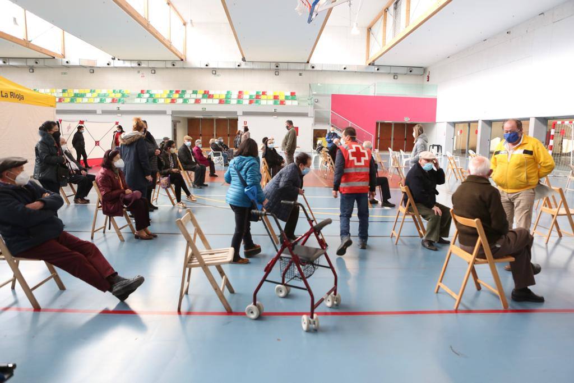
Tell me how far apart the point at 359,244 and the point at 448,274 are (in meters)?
1.32

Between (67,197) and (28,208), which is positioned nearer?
(28,208)

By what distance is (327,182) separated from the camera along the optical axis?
11.4 metres

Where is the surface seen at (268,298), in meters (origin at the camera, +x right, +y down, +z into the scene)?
(-0.17, 1.02, 3.33)

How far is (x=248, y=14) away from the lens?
15.6 m

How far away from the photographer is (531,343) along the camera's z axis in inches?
104

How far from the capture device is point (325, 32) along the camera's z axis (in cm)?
2462

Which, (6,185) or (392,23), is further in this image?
(392,23)

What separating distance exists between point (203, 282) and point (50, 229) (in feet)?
4.90

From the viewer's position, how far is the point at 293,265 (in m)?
3.22

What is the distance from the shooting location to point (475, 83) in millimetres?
19578

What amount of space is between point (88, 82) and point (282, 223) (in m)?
25.4

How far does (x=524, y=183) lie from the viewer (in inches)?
159

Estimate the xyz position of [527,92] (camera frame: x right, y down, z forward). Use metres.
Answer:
(10.65, -4.35, 15.35)

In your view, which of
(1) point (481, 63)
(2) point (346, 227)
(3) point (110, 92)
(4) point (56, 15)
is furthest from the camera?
(3) point (110, 92)

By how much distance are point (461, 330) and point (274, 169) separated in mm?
6896

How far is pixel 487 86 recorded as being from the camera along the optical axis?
18438 millimetres

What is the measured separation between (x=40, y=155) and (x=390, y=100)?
71.9 ft

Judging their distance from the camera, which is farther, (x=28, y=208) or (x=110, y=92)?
(x=110, y=92)

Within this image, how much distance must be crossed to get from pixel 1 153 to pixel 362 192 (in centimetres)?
1037

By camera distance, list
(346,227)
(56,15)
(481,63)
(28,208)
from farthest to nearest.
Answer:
(481,63) > (56,15) > (346,227) > (28,208)

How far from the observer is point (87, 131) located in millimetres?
14781

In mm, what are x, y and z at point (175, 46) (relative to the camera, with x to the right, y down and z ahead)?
(-7433, -9594, 23062)
